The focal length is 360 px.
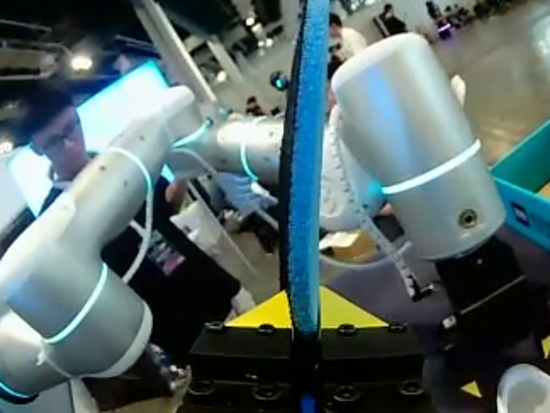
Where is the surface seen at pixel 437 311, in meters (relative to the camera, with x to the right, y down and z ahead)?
(0.318, 0.222, 0.648)

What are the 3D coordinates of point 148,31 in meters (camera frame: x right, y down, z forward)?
(-2.644, -3.417, 6.281)

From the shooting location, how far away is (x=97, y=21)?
587.4 cm

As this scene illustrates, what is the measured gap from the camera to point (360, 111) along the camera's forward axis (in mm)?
275

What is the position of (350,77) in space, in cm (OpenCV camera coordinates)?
(6.1, -10.5, 27.3)

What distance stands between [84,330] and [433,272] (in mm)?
703

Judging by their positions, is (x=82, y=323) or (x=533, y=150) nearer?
(x=82, y=323)

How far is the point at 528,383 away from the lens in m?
0.320

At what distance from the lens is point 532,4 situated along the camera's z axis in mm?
5115

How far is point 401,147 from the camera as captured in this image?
0.266 metres

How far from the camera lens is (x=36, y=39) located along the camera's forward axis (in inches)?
195.37

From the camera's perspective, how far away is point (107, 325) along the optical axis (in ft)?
1.138

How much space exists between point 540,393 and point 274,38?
7.986m

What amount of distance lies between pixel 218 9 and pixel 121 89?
22.137 feet

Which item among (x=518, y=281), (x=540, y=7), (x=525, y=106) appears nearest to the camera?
(x=518, y=281)

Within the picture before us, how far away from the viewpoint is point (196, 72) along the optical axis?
6.652 metres

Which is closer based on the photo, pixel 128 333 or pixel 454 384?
pixel 128 333

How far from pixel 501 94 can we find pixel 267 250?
318.5 centimetres

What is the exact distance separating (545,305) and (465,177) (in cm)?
17.4

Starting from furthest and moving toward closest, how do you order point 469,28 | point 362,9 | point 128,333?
point 362,9, point 469,28, point 128,333

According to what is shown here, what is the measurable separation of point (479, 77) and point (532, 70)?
1.005 meters

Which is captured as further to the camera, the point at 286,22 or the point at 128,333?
the point at 286,22

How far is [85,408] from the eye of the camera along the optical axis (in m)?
2.471
